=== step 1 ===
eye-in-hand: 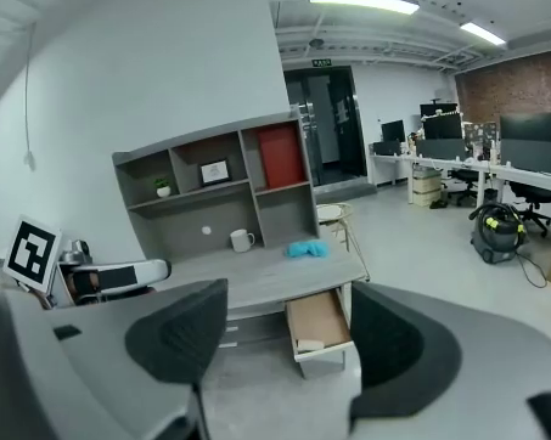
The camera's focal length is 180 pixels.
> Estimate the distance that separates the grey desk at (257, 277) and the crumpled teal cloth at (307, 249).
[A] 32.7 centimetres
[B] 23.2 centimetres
B
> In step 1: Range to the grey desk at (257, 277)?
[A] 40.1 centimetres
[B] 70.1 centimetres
B
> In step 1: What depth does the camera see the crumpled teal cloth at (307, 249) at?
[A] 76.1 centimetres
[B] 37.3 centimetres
A
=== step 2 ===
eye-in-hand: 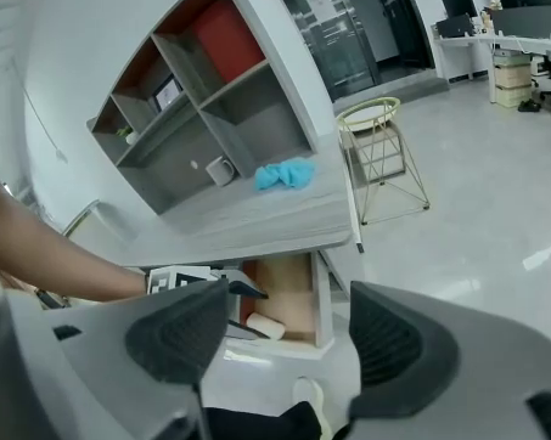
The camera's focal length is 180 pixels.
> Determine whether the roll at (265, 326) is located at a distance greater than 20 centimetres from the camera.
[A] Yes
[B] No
A
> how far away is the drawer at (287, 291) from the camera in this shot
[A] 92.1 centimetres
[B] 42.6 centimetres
B
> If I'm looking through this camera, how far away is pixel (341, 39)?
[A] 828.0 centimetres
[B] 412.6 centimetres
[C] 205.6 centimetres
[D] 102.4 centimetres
C
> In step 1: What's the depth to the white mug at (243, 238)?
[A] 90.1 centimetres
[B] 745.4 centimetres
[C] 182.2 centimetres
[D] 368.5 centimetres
A
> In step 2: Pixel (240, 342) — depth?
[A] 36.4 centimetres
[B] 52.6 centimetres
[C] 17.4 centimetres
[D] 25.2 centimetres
A
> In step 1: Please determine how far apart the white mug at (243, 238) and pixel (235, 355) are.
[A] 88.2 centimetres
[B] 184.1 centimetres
A
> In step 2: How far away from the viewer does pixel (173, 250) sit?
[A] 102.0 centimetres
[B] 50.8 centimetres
B
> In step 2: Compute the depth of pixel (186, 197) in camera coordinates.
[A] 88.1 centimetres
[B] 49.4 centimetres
A
